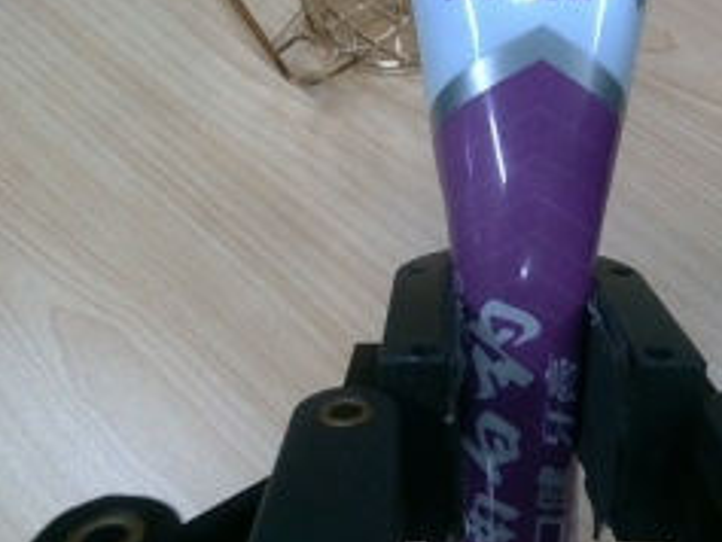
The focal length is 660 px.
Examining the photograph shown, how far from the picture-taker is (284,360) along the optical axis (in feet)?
0.724

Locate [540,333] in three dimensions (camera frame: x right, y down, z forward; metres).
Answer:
(0.023, 0.008, 0.084)

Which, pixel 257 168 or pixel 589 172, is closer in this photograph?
pixel 589 172

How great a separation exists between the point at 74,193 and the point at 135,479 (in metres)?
0.106

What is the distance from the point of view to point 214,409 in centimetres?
21.8

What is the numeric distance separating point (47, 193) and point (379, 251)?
12.4cm

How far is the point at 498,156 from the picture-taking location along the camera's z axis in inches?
3.02

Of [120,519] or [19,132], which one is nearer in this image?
[120,519]

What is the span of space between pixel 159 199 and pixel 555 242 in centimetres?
19.5

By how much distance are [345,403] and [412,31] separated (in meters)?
0.203

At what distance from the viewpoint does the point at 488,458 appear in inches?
3.40

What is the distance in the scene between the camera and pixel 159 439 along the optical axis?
218 mm

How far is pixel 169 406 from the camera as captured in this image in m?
0.221

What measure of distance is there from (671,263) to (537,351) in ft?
0.501

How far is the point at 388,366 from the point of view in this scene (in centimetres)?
7.6

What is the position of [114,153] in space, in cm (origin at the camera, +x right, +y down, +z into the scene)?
(-9.0, -4.3, 25.8)

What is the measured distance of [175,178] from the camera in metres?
0.251

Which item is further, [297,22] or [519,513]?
[297,22]

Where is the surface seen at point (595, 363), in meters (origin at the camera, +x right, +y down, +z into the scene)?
(0.030, 0.012, 0.083)

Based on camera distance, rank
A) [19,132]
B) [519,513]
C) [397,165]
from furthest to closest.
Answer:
[19,132] > [397,165] > [519,513]

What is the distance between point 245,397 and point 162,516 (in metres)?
0.157

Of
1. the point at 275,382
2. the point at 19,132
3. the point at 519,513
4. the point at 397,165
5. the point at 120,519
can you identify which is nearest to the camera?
the point at 120,519

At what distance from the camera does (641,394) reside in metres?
0.071
